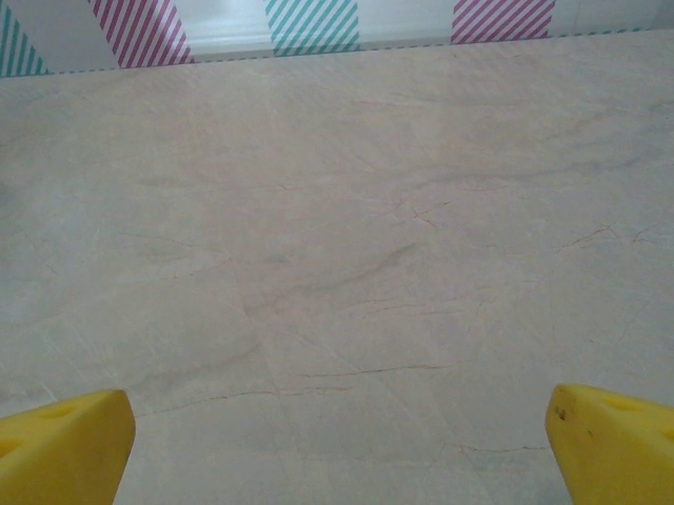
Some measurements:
Where along the depth axis is pixel [482, 348], counting from the camera? Report lengths in centimeters.
17.9 centimeters
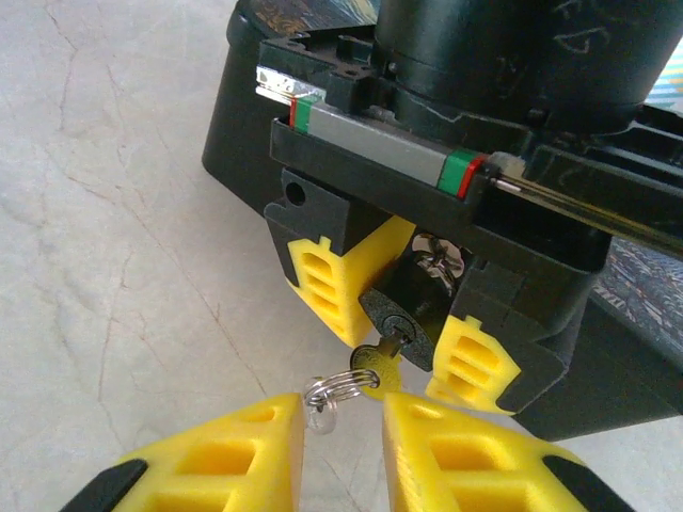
Where along the depth axis is pixel [29, 92], counting from the camera? Report lengths in centimeters.
19.4 centimeters
